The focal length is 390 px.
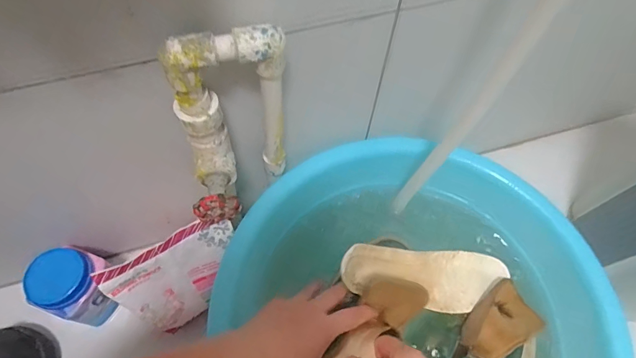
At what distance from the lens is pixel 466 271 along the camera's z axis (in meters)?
0.530

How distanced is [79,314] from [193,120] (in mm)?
341

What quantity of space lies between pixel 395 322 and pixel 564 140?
1.958 feet

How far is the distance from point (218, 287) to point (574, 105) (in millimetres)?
774

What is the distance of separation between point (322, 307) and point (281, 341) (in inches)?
2.92

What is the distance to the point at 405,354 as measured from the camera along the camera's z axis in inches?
13.65

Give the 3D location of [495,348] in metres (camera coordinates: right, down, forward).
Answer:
(0.214, 0.204, 0.468)

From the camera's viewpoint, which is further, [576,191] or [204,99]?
[576,191]

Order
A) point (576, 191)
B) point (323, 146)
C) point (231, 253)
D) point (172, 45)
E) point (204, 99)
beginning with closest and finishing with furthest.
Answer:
point (172, 45) → point (204, 99) → point (231, 253) → point (323, 146) → point (576, 191)

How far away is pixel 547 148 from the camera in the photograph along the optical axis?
80.2cm

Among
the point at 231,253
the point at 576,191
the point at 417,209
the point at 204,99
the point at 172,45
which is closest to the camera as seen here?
the point at 172,45

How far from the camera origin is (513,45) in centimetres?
80.3

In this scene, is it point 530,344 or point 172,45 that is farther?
point 530,344

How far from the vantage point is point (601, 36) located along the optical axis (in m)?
0.763

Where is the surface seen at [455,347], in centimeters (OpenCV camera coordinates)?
(17.3, 21.2, 48.7)

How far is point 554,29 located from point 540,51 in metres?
0.051

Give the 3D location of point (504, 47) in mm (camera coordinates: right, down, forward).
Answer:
(384, -270, 798)

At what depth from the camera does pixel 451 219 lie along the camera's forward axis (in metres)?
0.572

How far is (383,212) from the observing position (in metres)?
0.557

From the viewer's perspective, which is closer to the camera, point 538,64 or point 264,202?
point 264,202

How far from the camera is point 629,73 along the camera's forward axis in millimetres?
756

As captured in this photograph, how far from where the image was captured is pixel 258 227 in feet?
1.538

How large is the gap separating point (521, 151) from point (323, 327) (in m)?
0.640
